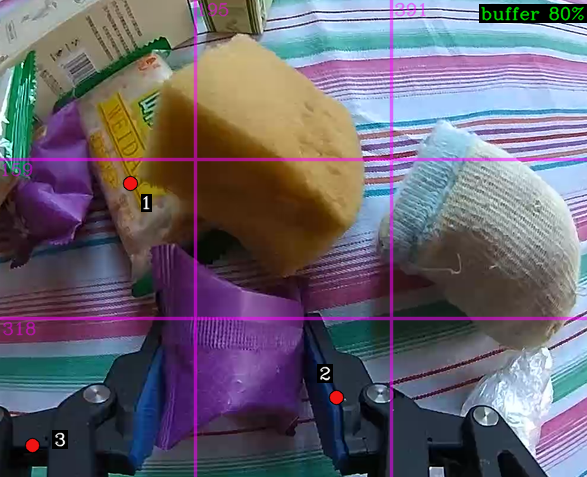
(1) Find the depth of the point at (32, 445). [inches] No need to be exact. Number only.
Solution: 2
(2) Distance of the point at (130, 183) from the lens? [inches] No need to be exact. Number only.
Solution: 5
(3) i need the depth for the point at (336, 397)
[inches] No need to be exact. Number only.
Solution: 3
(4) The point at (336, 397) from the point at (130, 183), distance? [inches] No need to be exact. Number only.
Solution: 4
